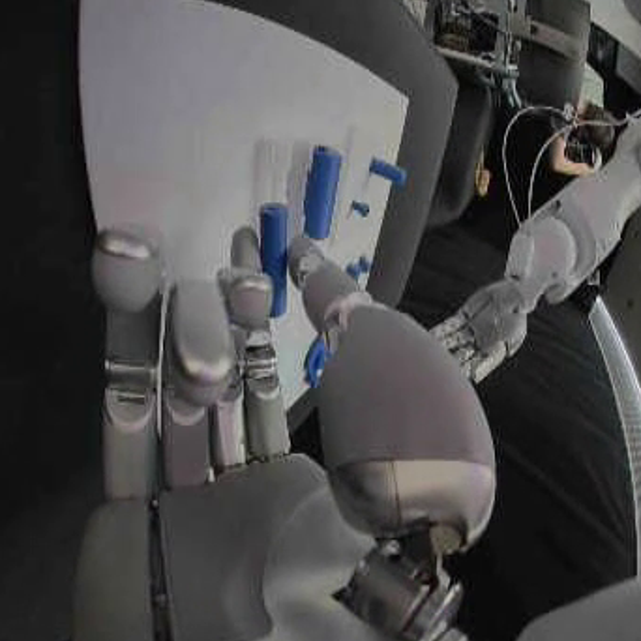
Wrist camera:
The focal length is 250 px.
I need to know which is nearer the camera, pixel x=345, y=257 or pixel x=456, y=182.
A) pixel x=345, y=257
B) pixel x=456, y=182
A
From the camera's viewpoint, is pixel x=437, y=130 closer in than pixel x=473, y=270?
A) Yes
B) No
A
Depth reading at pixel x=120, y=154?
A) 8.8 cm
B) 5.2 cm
A
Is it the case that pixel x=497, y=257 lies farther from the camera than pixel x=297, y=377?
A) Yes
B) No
A
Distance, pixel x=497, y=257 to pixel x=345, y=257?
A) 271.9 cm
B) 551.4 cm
A
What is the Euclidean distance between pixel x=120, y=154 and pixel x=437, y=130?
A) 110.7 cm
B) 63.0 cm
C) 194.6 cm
B
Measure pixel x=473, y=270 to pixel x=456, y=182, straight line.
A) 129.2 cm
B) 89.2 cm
B
